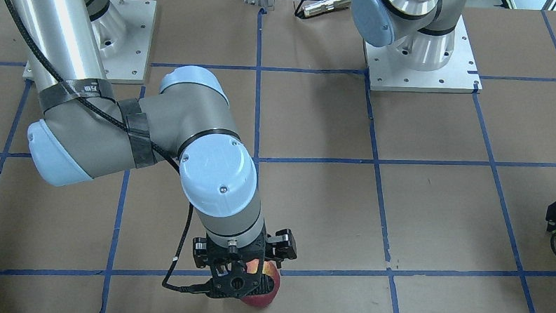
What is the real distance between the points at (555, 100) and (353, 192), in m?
0.54
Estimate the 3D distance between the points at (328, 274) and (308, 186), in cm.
18.2
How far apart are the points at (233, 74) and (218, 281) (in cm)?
61.1
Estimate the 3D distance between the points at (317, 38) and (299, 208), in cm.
45.3
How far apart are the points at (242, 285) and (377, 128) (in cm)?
54.9
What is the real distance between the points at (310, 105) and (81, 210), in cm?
50.0
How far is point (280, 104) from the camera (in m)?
1.04
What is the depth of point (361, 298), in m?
0.84
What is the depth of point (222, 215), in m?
0.53
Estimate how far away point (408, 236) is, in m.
0.90
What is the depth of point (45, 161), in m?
0.52
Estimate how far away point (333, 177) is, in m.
0.96
